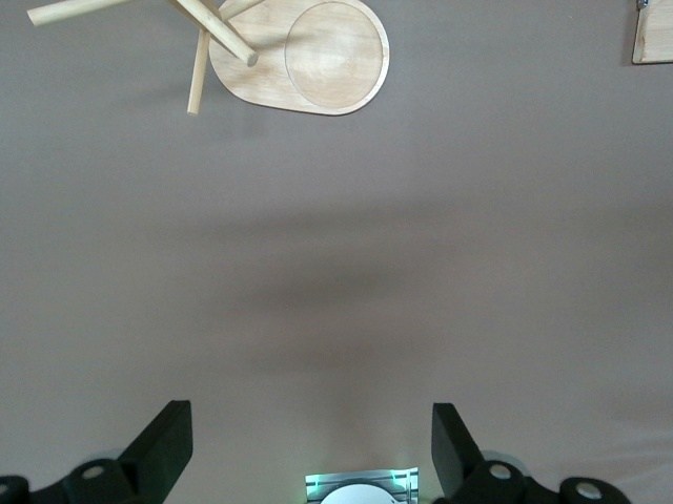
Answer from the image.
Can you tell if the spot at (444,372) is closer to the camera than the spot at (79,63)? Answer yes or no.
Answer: no
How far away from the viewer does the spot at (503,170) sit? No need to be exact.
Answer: Around 54 cm.
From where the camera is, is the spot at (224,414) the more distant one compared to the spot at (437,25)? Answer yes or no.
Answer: yes
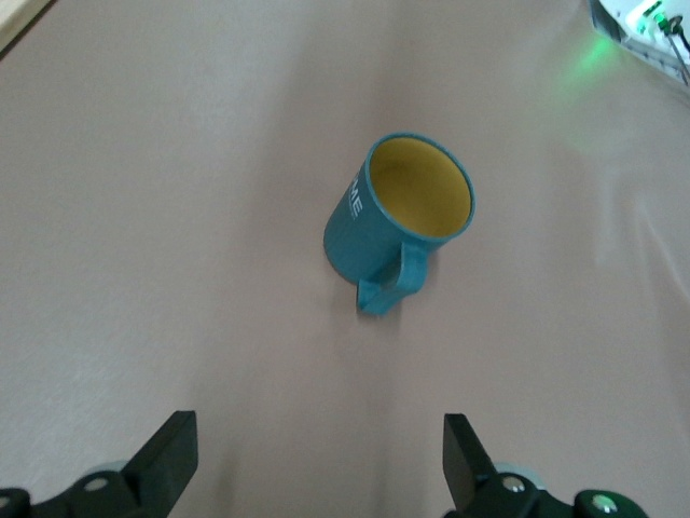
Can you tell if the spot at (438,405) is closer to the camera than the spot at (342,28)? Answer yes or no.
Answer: yes
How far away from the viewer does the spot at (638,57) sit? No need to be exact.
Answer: Around 69 cm.
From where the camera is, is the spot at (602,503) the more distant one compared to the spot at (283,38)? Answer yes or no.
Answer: no
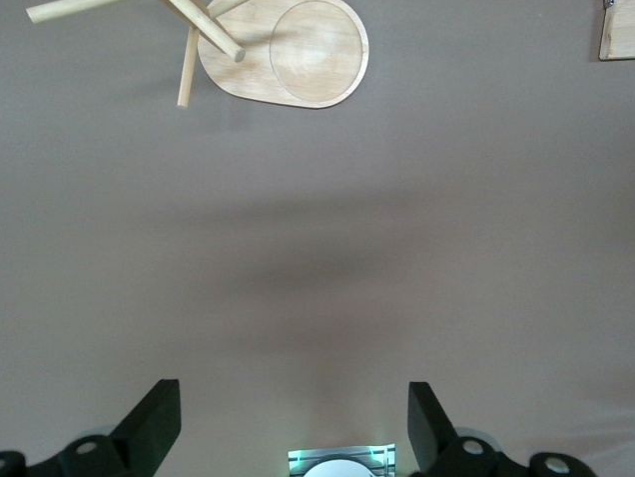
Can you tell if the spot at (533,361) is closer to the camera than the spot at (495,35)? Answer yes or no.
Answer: no
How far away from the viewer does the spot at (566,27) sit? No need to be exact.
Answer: Around 50 cm.
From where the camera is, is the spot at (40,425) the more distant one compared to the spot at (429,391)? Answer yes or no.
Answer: yes
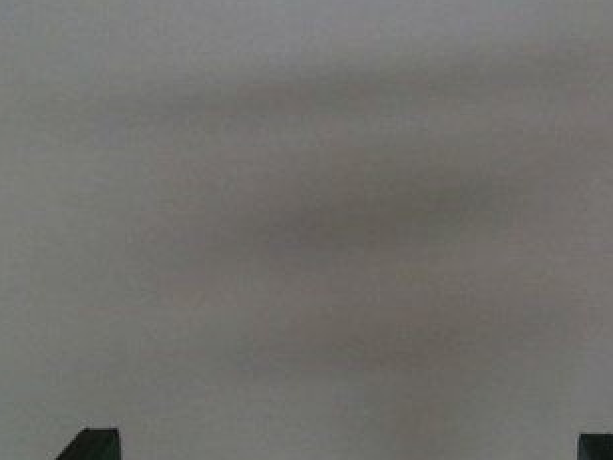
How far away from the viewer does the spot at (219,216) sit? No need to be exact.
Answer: Around 60 cm.
